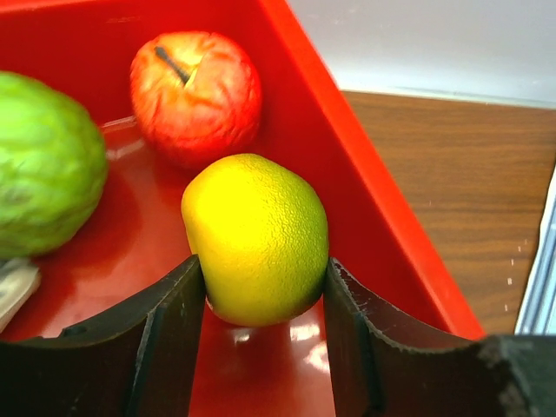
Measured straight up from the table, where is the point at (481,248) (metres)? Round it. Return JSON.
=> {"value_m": 0.00}
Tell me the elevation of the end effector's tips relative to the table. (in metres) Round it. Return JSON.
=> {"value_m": 0.04}
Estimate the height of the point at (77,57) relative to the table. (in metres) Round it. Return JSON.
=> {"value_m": 0.05}
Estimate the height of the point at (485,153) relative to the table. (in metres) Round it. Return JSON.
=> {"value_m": 0.00}
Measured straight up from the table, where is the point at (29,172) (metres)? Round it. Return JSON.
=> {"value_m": 0.07}
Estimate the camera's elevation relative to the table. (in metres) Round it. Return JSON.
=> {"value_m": 0.19}
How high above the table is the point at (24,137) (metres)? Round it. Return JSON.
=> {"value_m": 0.07}
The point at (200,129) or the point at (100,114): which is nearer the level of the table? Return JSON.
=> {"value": "point at (100,114)"}
